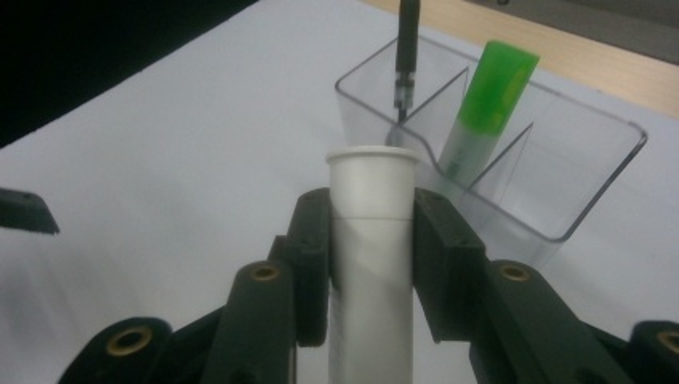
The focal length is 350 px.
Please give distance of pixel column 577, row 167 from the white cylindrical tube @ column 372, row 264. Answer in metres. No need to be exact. ~0.15 metres
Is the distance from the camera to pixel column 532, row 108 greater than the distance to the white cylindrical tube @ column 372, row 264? yes
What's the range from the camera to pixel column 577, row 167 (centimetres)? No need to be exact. ~17 centimetres
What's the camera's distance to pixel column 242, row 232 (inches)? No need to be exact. ~10 inches
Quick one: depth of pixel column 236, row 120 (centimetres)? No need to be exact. ~33 centimetres
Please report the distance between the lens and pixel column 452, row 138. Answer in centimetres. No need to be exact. ~19 centimetres
